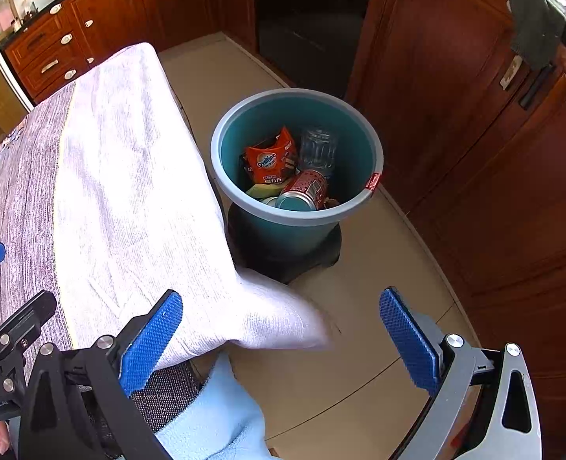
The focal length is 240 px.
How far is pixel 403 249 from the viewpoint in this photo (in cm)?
69.7

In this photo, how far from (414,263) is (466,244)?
211 mm

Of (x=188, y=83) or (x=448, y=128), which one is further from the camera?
(x=188, y=83)

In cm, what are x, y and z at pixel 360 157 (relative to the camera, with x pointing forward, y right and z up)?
(35.7, 12.2, 11.3)

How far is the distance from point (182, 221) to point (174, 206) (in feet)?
0.057

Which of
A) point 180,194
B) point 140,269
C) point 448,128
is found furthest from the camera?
point 448,128

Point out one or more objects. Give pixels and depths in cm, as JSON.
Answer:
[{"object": "bin", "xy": [296, 159], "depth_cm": 40.3}, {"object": "floor", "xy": [343, 343], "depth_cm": 60.4}, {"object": "can", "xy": [304, 192], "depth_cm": 30.9}]

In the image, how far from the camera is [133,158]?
21.8cm

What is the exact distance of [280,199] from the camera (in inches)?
12.28

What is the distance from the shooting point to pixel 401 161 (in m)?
0.576

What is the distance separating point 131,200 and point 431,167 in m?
0.585

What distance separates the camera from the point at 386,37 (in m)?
0.365

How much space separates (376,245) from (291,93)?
52.3cm

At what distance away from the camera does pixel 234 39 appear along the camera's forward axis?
1.021 meters

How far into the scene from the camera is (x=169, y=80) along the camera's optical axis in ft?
3.183

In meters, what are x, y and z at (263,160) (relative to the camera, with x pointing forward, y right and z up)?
(0.375, -0.031, 0.111)

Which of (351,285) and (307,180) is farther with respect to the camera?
(351,285)

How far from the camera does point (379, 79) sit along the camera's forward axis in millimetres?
472
